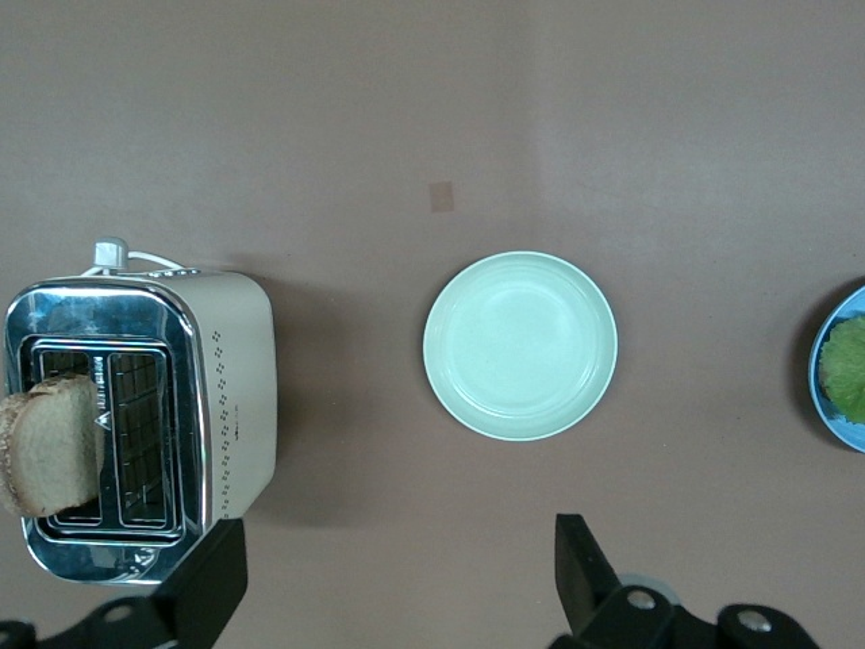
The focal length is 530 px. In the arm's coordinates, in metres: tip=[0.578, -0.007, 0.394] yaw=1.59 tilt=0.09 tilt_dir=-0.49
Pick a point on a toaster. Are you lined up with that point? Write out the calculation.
Toaster: pixel (172, 341)
Spot straight below the gripper: (442, 328)
Gap right in the picture ≈ -0.194 m
Gap up in the picture ≈ 0.022 m (as if seen from straight overhead; perspective puts the point's pixel below the landing spot)
Picture right, in the arm's axes = (cos(yaw), sin(yaw)) = (cos(1.59), sin(1.59)) = (-0.019, 1.000)
Picture up, in the arm's axes = (-sin(yaw), cos(yaw)) = (-1.000, -0.019)
Move = gap right × picture right + gap up × picture up = -0.194 × (-0.019, 1.000) + 0.022 × (-1.000, -0.019) = (-0.018, -0.194) m
Target = tip + move = (0.578, -0.007) + (-0.018, -0.194) = (0.560, -0.201) m
Distance to move = √((-0.018)² + (-0.194)²) = 0.195 m
Lined up (within 0.02 m)? 0.195 ≥ 0.02, so no
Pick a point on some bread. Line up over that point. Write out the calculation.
Bread: pixel (49, 433)
Spot straight below the gripper: (442, 328)
Gap right in the picture ≈ -0.283 m
Gap up in the picture ≈ -0.042 m
Picture right, in the arm's axes = (cos(yaw), sin(yaw)) = (cos(1.59), sin(1.59)) = (-0.019, 1.000)
Picture up, in the arm's axes = (-sin(yaw), cos(yaw)) = (-1.000, -0.019)
Move = gap right × picture right + gap up × picture up = -0.283 × (-0.019, 1.000) + (-0.042) × (-1.000, -0.019) = (0.047, -0.282) m
Target = tip + move = (0.578, -0.007) + (0.047, -0.282) = (0.625, -0.289) m
Distance to move = √(0.047² + (-0.282)²) = 0.286 m
Lined up already (within 0.02 m)? 0.286 ≥ 0.02, so no
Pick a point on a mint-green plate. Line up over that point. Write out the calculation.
Mint-green plate: pixel (521, 344)
Spot straight below the gripper: (442, 328)
Gap right in the picture ≈ 0.083 m
Gap up in the picture ≈ -0.020 m
Picture right, in the arm's axes = (cos(yaw), sin(yaw)) = (cos(1.59), sin(1.59)) = (-0.019, 1.000)
Picture up, in the arm's axes = (-sin(yaw), cos(yaw)) = (-1.000, -0.019)
Move = gap right × picture right + gap up × picture up = 0.083 × (-0.019, 1.000) + (-0.020) × (-1.000, -0.019) = (0.018, 0.083) m
Target = tip + move = (0.578, -0.007) + (0.018, 0.083) = (0.596, 0.076) m
Distance to move = √(0.018² + 0.083²) = 0.085 m
Lined up already (within 0.02 m)? 0.085 ≥ 0.02, so no
